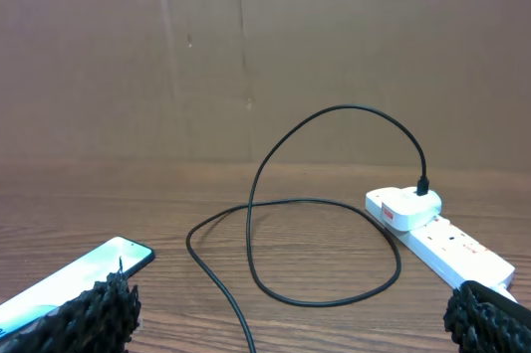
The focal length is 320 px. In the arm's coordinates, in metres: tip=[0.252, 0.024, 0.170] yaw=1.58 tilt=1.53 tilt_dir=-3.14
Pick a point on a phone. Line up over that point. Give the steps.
Phone: pixel (61, 287)
Going straight down, the gripper lands: below the picture
Error right in the picture ≈ -0.258 m
Error up in the picture ≈ 0.180 m
Picture right, in the arm's axes = (cos(yaw), sin(yaw)) = (cos(1.58), sin(1.58)) = (-0.009, 1.000)
Picture up, in the arm's axes = (-sin(yaw), cos(yaw)) = (-1.000, -0.009)
Move = error right * picture right + error up * picture up = -0.258 * (-0.009, 1.000) + 0.180 * (-1.000, -0.009) = (-0.178, -0.260) m
Target = tip + move = (0.252, 0.024) + (-0.178, -0.260) = (0.074, -0.236) m
Length of the move = sqrt((-0.178)^2 + (-0.260)^2) = 0.315 m
Lined up before moving (within 0.02 m)? 0.315 >= 0.02, so no
